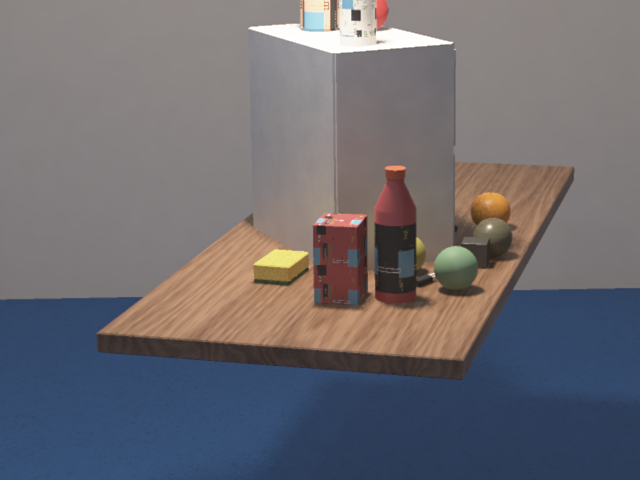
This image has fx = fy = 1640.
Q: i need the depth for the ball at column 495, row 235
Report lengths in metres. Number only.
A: 2.63
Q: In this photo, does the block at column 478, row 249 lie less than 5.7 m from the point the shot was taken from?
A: Yes
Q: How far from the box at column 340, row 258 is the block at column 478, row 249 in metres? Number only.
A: 0.29
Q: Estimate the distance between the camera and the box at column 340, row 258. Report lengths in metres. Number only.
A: 2.40
